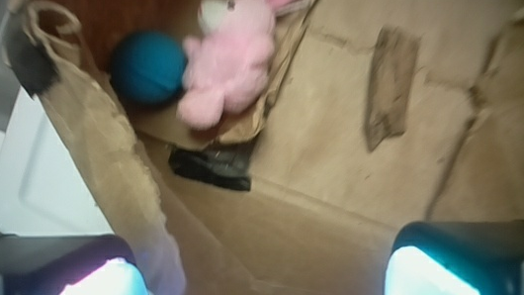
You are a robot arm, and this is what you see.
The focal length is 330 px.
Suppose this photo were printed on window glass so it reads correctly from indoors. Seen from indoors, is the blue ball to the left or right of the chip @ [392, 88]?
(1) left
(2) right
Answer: 1
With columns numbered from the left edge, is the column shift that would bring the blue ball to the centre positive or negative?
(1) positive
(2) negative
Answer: 1
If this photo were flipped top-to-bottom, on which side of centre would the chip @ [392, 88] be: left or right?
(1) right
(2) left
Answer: 1
